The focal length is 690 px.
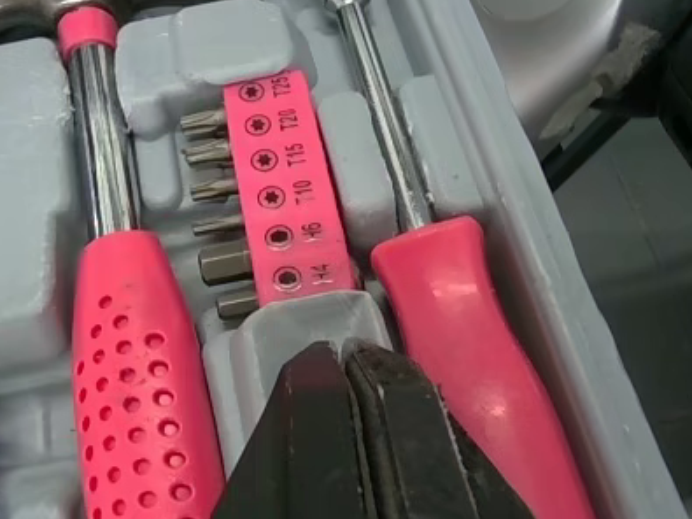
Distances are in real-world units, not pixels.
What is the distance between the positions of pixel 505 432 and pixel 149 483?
51 mm

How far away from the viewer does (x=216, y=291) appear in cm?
11.9

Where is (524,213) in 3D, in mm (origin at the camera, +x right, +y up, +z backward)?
(28, 7, -113)

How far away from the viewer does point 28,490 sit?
0.334 feet

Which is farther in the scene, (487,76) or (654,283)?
(654,283)

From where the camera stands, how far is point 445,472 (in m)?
0.066

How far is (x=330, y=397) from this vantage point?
0.258 feet

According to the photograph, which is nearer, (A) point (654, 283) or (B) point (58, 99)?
(B) point (58, 99)

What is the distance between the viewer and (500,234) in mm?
115

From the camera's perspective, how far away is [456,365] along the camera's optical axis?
102mm

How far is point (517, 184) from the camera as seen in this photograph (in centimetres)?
11.5

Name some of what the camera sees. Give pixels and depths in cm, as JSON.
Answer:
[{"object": "bit strip", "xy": [261, 190], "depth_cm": 11.9}, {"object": "hammer", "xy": [132, 398], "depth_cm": 10.1}, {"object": "pink screwdriver", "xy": [493, 374], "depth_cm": 10.1}]

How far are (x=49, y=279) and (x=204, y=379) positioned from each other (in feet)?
0.103

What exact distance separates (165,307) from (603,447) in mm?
67

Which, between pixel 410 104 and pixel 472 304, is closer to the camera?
pixel 472 304

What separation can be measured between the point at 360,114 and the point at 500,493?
0.077m

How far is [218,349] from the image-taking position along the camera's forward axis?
0.107 meters

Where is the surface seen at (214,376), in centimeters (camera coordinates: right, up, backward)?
(-2.0, -1.8, -10.5)
